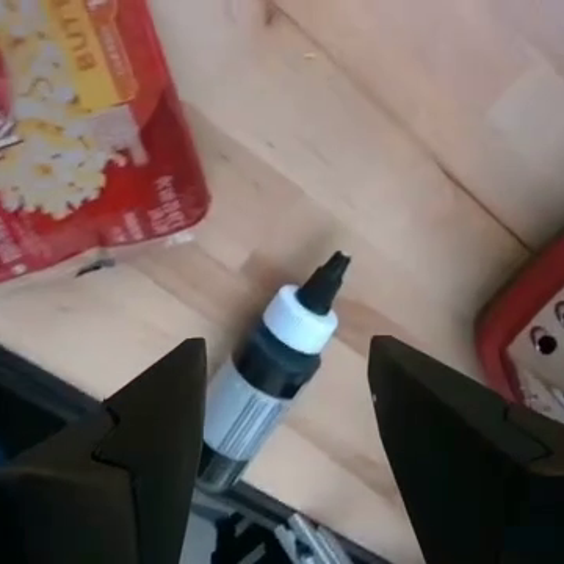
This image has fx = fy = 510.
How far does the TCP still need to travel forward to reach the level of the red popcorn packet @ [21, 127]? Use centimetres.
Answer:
Approximately 8.3cm
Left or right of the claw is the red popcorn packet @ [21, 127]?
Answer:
Left
